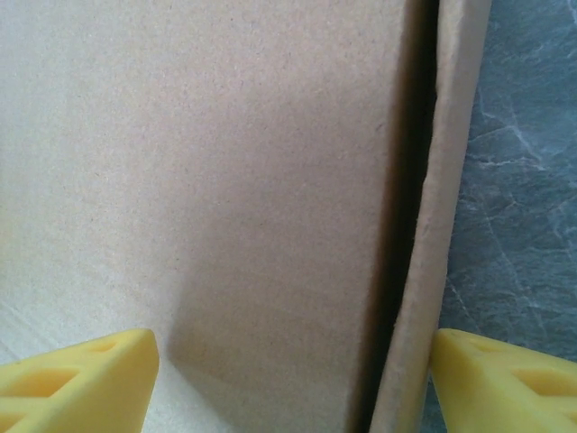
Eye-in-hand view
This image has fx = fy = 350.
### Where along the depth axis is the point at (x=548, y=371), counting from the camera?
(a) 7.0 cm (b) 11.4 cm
(a) 7.0 cm

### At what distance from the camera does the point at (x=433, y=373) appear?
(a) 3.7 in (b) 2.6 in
(a) 3.7 in

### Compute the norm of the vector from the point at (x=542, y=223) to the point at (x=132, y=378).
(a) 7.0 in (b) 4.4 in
(b) 4.4 in

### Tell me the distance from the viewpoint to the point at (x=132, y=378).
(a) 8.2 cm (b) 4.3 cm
(a) 8.2 cm

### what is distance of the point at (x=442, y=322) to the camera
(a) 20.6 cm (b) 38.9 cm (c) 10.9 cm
(c) 10.9 cm

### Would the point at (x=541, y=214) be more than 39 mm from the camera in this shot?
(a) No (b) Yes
(b) Yes

